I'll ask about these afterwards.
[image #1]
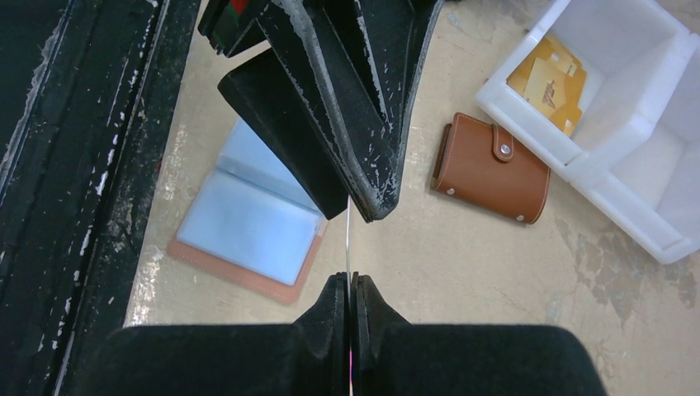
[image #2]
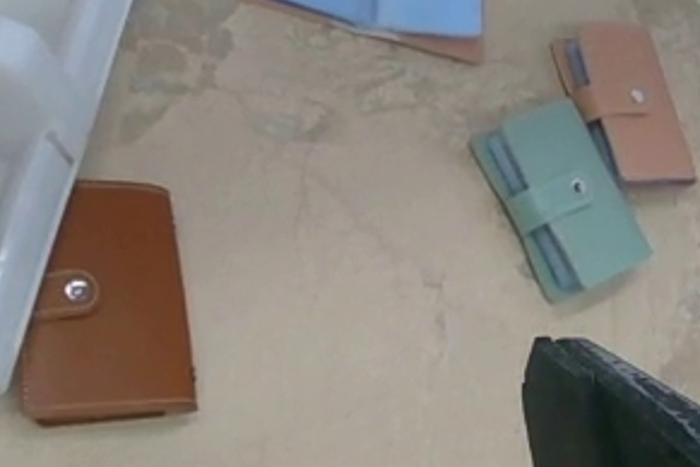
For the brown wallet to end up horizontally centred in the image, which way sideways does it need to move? Right.
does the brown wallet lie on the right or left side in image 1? Right.
